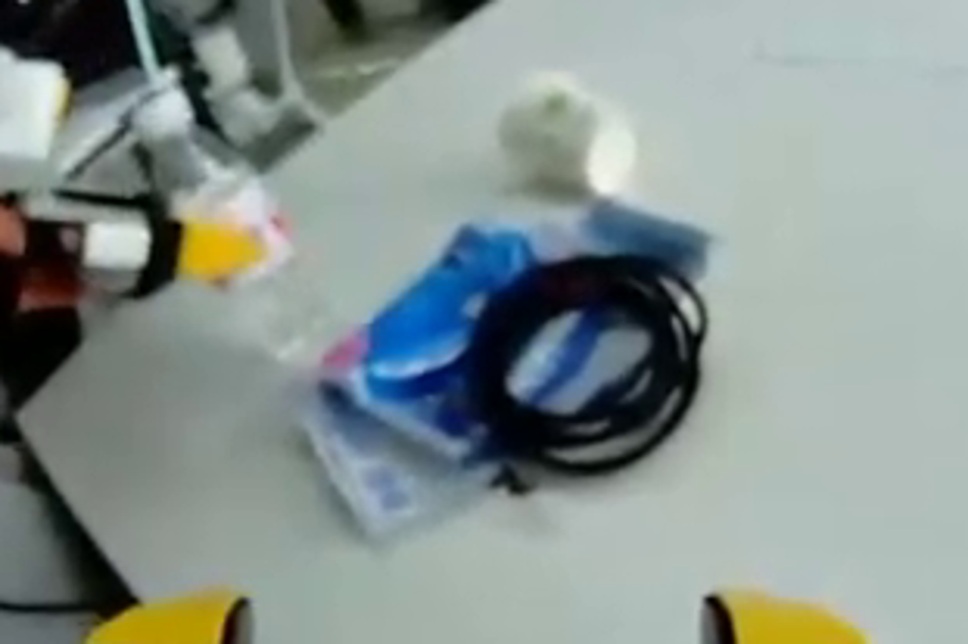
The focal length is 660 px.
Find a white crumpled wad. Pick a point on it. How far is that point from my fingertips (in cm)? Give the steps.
Where the fingertips would meet: at (510, 575), depth ≈ 12.8 cm
White crumpled wad: at (564, 135), depth ≈ 38.0 cm
Ahead = object depth - fingertip depth = 38.0 - 12.8 = 25.2 cm
Right of the fingertips ≈ 5.4 cm
Down from the fingertips ≈ -15.7 cm
Distance = √(ahead² + right² + down²) = √(25.2² + 5.4² + (-15.7)²) = 30.2 cm
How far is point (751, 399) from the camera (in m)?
0.251
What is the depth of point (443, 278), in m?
0.366
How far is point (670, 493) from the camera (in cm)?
23.5
